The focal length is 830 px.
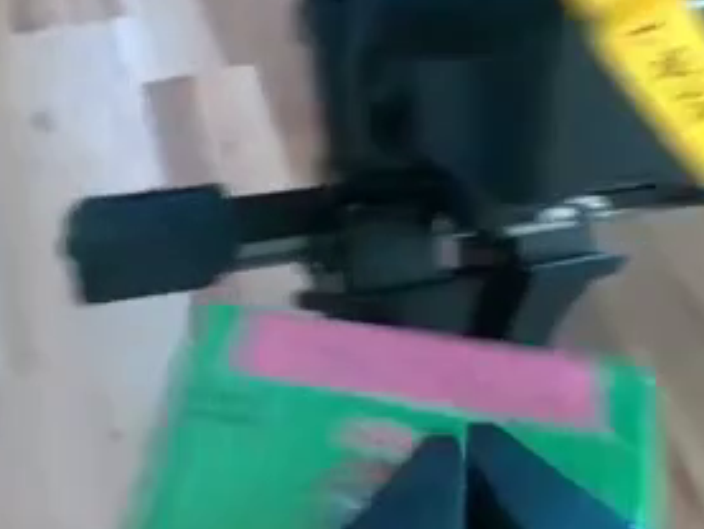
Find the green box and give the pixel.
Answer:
(318, 492)

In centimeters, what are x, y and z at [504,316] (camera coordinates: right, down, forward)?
(3.8, 1.3, 20.4)

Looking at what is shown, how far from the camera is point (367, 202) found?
0.190m

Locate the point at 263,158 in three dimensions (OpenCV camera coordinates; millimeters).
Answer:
(-32, -38, 305)

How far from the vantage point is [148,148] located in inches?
12.05

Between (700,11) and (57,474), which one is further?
(57,474)

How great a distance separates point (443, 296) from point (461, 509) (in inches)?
4.48

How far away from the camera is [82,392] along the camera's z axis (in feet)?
0.821

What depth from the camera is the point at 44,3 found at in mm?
350

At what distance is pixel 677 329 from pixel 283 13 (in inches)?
7.96

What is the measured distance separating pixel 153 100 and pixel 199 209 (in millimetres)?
166

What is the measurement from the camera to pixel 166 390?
251 millimetres

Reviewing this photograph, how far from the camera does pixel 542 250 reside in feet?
0.639

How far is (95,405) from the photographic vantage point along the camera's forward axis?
24.8cm

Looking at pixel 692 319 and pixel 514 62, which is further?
pixel 692 319

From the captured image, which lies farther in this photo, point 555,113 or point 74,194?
point 74,194

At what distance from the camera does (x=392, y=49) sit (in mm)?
170

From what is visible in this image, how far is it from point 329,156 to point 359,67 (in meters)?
0.026
